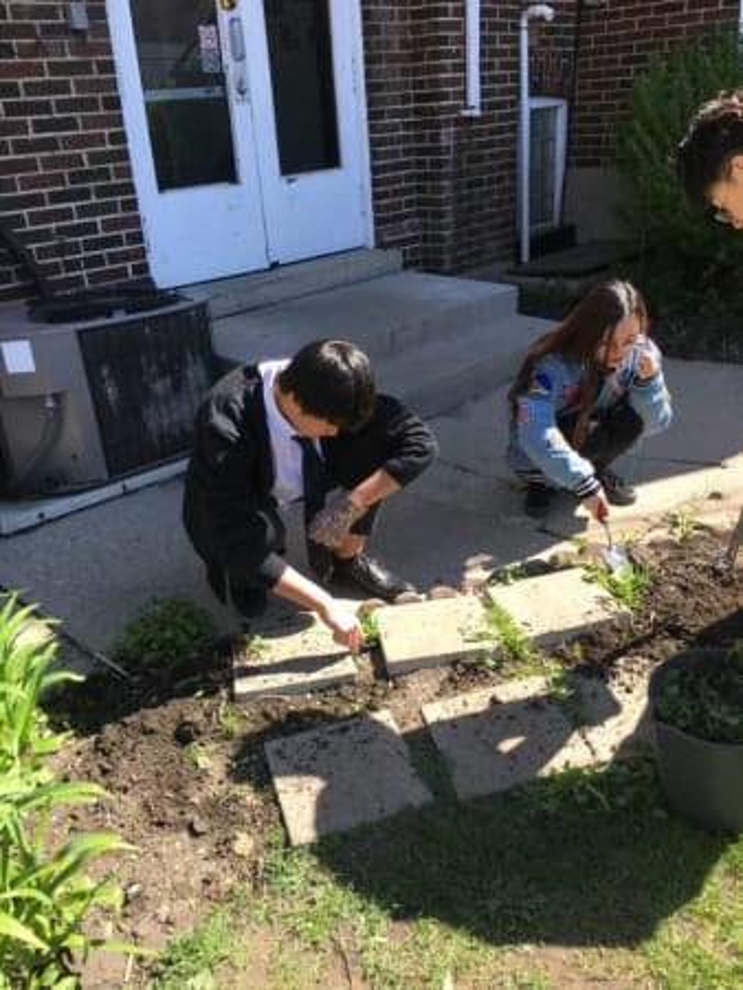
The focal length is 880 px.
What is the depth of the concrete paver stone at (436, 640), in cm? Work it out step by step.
Opposite edges: (379, 644), (487, 619)
Actual size: about 32.9 cm
Size in the image = sqrt((487 - 379)^2 + (644 - 619)^2) = 111 px
Depth = focal length * actual size / size in the image = 880 * 32.9 / 111 = 260.8 cm
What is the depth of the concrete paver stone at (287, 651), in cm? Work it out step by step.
Opposite edges: (232, 688), (354, 658)
Actual size: about 35.9 cm
Size in the image = sqrt((354 - 232)^2 + (688 - 658)^2) = 126 px
Depth = focal length * actual size / size in the image = 880 * 35.9 / 126 = 250.7 cm
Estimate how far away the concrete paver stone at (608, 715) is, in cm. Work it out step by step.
Opposite edges: (609, 678), (609, 761)
Actual size: about 22.1 cm
Size in the image = 761 - 678 = 83 px
Depth = focal length * actual size / size in the image = 880 * 22.1 / 83 = 234.3 cm
